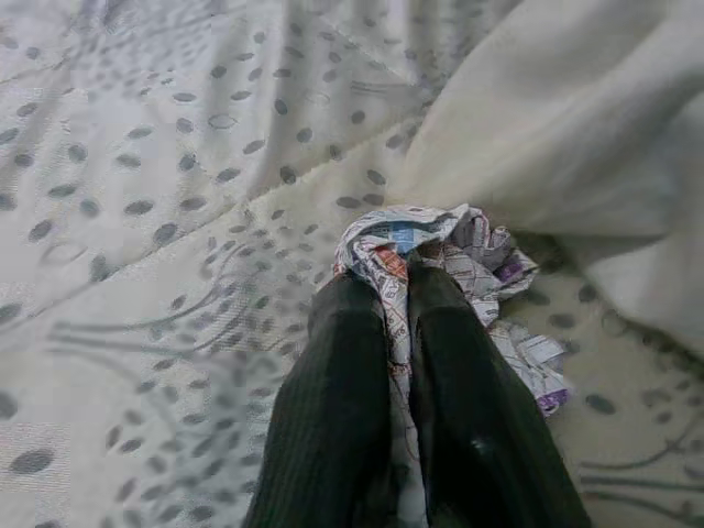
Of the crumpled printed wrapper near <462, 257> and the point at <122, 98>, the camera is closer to the crumpled printed wrapper near <462, 257>.
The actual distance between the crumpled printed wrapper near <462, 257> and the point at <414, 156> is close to 0.035 m.
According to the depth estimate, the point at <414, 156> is 0.127 m from the camera.
